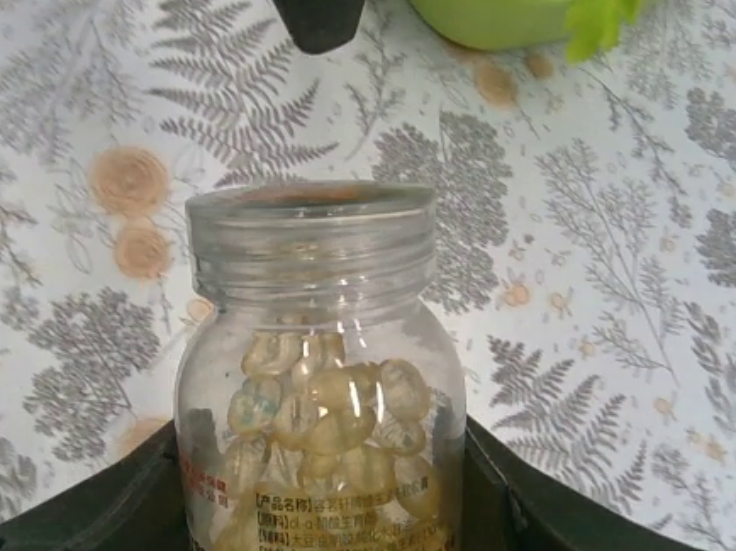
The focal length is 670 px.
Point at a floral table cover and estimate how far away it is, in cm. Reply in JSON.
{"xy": [652, 290], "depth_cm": 41.4}
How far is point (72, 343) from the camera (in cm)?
32.2
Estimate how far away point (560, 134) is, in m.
0.429
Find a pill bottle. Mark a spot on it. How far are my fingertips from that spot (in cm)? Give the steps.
Where the fingertips would meet: pixel (328, 425), depth ≈ 14.9 cm
Pill bottle: pixel (321, 387), depth ≈ 9.5 cm
Forward = object depth − fingertip depth = 9.5 − 14.9 = -5.4 cm
Right of the fingertips ≈ -0.1 cm
Down from the fingertips ≈ -1.2 cm
Total distance = √(forward² + right² + down²) = √((-5.4)² + (-0.1)² + (-1.2)²) = 5.5 cm
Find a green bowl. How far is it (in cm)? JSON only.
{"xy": [475, 5], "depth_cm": 37.2}
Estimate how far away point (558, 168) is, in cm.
42.1
